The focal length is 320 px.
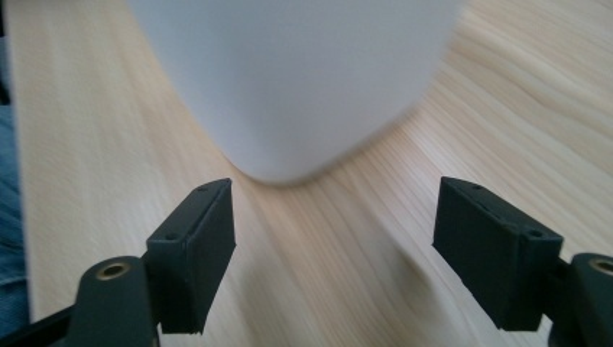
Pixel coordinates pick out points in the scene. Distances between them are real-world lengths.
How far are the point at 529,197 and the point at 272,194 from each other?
0.104 metres

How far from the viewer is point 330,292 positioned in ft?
0.358

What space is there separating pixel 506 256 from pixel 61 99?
208 mm

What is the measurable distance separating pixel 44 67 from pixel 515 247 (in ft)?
0.790

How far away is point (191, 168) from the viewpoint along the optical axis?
13.9 cm

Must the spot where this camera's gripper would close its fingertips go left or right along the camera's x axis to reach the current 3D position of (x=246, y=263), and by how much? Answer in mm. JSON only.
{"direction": "left", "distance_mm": 31}

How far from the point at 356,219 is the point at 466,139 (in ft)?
0.215

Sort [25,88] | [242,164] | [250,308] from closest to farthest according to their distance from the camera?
[250,308] → [242,164] → [25,88]

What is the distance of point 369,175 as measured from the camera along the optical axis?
13.4 centimetres

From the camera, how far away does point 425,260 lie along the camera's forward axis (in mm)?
114

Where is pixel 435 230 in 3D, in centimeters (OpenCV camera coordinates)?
(3.7, 1.6, 9.0)

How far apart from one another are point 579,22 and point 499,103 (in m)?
0.093

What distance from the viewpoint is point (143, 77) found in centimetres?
17.3

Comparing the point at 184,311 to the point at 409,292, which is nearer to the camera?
the point at 184,311

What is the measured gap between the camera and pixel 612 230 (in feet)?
0.385

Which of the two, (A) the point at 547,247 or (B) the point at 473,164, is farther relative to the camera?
(B) the point at 473,164

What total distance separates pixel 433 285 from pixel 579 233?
0.200 ft

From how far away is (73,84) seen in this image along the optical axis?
17.2 cm

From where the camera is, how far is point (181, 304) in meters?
0.063

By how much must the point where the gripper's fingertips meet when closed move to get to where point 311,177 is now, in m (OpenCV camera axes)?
(-0.006, -0.005, 0.022)

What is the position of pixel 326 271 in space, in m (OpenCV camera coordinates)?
(0.007, 0.035, 0.113)

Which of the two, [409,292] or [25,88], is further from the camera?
[25,88]

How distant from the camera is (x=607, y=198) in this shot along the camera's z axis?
124mm

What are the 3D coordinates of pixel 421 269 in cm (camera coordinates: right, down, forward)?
(4.1, 3.5, 11.2)

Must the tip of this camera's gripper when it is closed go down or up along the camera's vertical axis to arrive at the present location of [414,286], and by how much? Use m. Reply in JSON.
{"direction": "down", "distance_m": 0.033}

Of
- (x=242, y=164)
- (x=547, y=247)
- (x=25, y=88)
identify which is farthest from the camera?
(x=25, y=88)

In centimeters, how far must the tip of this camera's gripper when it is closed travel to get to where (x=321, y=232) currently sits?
1.9
